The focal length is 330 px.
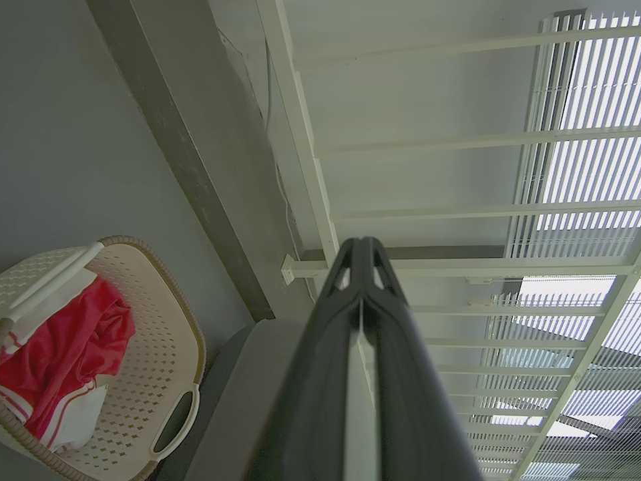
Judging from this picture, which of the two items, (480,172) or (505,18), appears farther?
(480,172)

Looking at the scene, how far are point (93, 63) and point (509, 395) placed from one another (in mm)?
1620

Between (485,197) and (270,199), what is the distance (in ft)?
2.340

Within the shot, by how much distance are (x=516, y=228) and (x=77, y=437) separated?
3.975 ft

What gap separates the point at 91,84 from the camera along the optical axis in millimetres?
532

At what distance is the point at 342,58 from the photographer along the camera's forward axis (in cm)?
61.9

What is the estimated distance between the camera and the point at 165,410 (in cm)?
51.2

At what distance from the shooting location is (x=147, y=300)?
527mm

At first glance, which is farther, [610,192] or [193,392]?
[610,192]

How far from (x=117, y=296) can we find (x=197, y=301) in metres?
0.304

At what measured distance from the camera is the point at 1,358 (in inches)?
13.43

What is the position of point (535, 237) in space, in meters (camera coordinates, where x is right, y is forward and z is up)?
(0.741, 1.061, 0.010)

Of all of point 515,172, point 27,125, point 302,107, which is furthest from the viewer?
point 515,172

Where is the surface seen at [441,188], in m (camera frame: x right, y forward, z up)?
(0.408, 1.069, 0.178)

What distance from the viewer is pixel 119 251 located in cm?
44.2

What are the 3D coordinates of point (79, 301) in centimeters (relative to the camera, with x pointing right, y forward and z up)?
(-29.6, 42.2, -7.5)

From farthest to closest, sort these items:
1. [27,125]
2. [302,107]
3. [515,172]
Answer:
[515,172]
[302,107]
[27,125]

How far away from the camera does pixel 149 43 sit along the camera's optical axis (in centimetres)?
54.4

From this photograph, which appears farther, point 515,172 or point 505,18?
point 515,172

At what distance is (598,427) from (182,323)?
2270mm

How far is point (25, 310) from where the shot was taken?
313 millimetres

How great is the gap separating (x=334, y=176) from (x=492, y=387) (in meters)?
1.093

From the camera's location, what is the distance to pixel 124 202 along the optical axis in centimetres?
59.2
